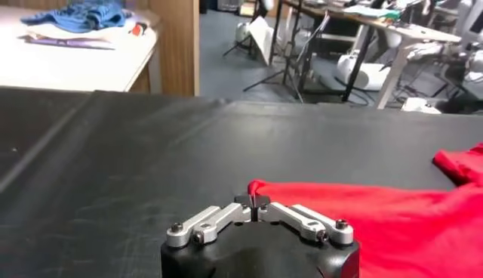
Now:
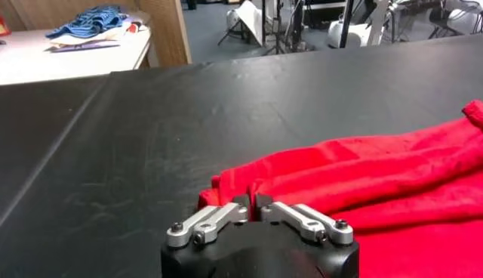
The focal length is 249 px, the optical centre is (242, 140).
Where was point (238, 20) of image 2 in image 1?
[248, 34]
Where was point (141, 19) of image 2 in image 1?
[148, 20]
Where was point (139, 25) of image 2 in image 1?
[144, 27]
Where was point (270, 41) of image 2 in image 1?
[278, 63]
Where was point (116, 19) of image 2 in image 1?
[118, 16]
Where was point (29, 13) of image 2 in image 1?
out of view
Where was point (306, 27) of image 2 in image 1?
[314, 54]
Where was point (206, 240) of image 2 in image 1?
moved
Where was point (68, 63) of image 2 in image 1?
[42, 61]
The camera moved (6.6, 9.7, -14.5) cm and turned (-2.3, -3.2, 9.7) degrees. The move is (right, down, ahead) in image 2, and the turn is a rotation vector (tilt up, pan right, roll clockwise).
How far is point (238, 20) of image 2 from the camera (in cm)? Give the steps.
Same point in image 1: (248, 34)
Lens distortion: small
Without the rotation = (248, 34) rotated by (2.3, 3.2, -9.7) degrees = (243, 21)
Disparity in x = 243 - 238 = 5 px, too small to triangulate
Depth by eye ~ 338.6 cm
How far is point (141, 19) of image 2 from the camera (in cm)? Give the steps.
Same point in image 1: (148, 20)
Lens distortion: small
Without the rotation = (148, 20) rotated by (2.3, 3.2, -9.7) degrees = (142, 27)
Disparity in y = 27 - 19 = 8 px, too small to triangulate
Depth by eye ~ 97.3 cm
